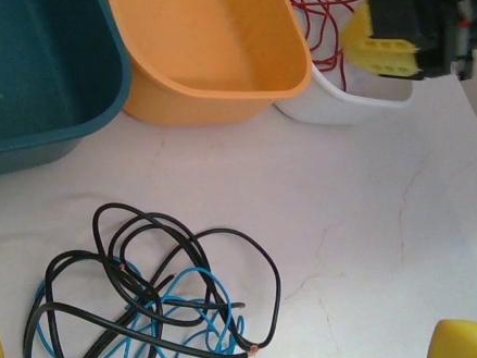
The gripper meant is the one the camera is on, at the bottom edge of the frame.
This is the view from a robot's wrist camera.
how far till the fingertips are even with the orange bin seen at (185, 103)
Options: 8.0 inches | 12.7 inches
8.0 inches
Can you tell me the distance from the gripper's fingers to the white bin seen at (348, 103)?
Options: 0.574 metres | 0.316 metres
0.316 metres
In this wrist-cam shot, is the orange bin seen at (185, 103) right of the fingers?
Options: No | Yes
No
